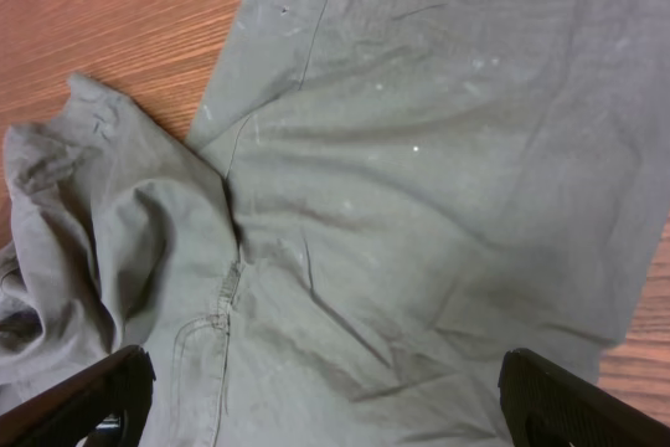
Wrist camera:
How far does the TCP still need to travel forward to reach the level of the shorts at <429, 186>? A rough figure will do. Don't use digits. One hundred seventy millimetres.
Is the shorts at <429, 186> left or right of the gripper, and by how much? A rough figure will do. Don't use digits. Sixty-five millimetres right.
